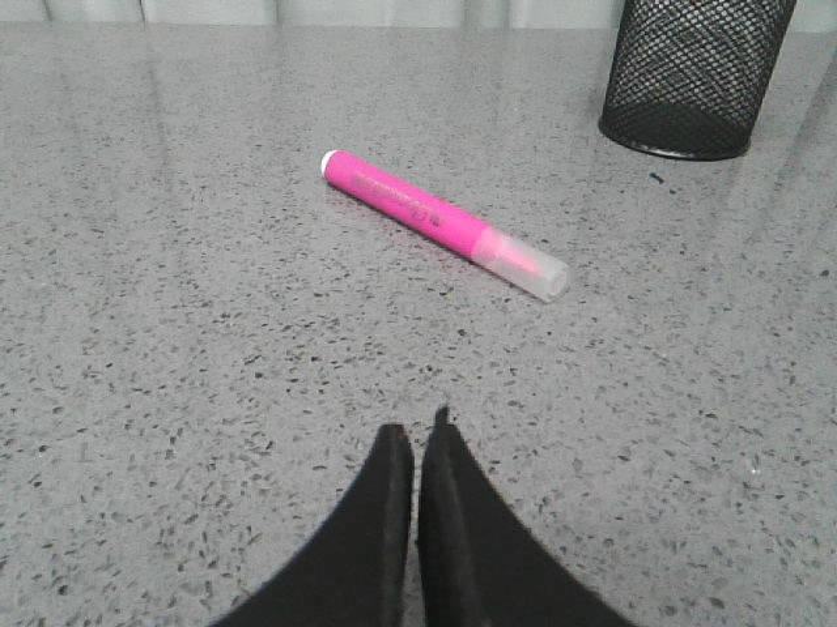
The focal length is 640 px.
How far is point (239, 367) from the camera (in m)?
0.197
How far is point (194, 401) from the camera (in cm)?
18.5
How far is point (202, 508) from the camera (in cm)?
15.7
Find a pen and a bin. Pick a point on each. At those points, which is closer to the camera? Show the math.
Pen: at (444, 225), depth: about 25.3 cm
Bin: at (692, 71), depth: about 32.9 cm
Compare the depths: 25.3 < 32.9
Answer: pen
